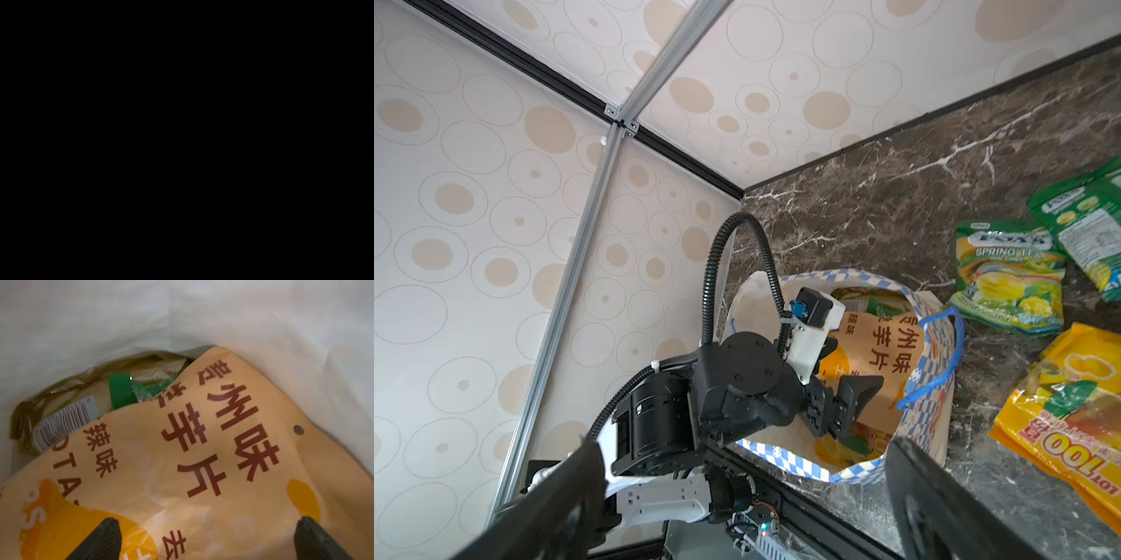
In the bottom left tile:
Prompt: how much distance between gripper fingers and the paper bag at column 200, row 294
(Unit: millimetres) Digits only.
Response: 109

